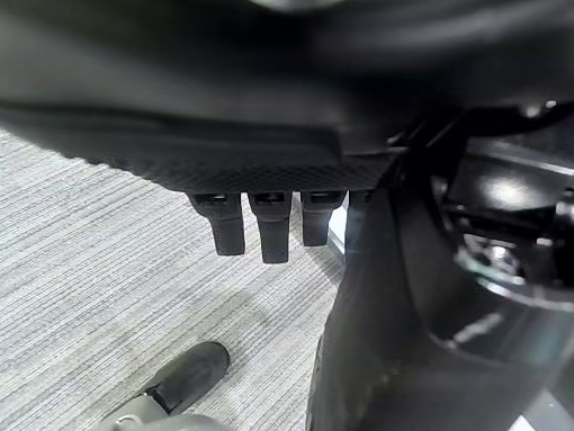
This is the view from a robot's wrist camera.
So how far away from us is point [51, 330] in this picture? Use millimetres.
541 millimetres
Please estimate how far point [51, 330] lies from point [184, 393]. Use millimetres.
227 millimetres
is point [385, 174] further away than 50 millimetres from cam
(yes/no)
Yes
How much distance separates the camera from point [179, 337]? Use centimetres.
56.6 centimetres
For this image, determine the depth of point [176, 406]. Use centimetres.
50.1 centimetres
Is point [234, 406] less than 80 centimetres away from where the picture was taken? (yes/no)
Yes
